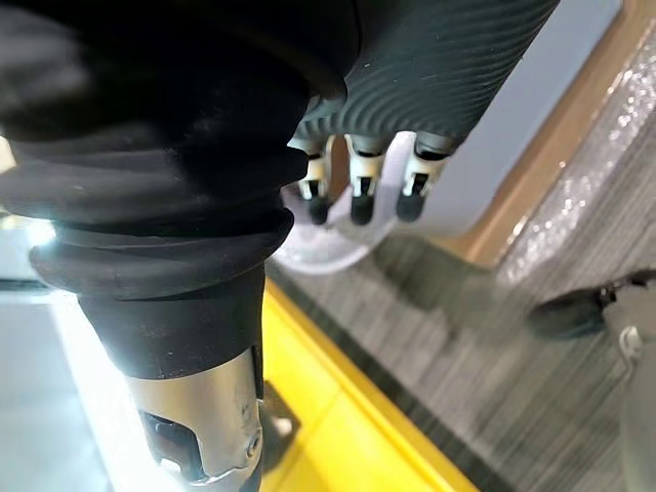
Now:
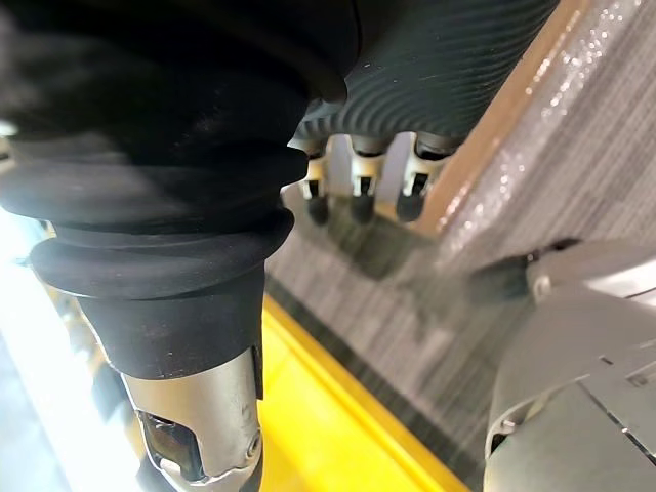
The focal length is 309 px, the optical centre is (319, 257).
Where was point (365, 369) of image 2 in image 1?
[415, 405]
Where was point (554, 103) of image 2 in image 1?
[622, 124]
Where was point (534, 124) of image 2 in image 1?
[600, 147]
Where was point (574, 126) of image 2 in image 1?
[646, 149]
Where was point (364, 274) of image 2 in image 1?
[412, 303]
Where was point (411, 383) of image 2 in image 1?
[468, 424]
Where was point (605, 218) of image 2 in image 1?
out of view
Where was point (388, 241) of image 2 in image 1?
[439, 270]
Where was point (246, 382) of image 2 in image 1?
on the gripper
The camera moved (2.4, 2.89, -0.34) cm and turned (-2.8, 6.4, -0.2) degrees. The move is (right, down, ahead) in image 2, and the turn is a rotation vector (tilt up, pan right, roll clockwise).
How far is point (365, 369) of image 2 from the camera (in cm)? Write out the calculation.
Same point in image 1: (415, 405)
Lens distortion: small
Corrected for the turn = (415, 405) rotated by (2.8, -6.4, 0.2) degrees = (376, 383)
Shift in y = 383 - 369 = 14 px
Pixels from centre = 383 - 257 = 126 px
Depth = (focal length · move down - pixels from centre · move ahead) / shift = (309 · 2.89 - 126 · (-0.34)) / 14 = (893.01 - (-42.84)) / 14 = 935.85 / 14 = 66.8 cm
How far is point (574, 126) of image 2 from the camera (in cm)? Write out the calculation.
Same point in image 1: (646, 149)
Lens distortion: too large to triangulate
Depth by eye ≈ 50.0 cm
